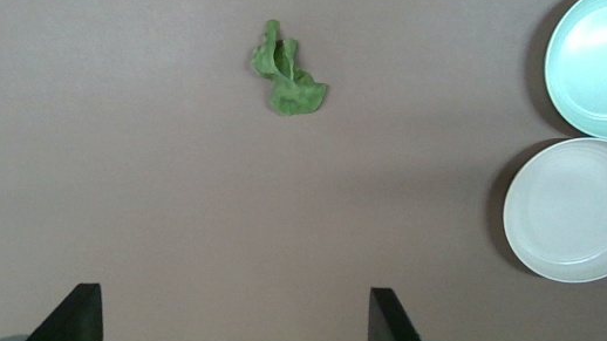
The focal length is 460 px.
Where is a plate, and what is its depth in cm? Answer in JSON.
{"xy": [570, 209], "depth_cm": 61.1}
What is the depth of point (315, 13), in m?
0.590
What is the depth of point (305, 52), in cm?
59.9
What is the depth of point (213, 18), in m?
0.596
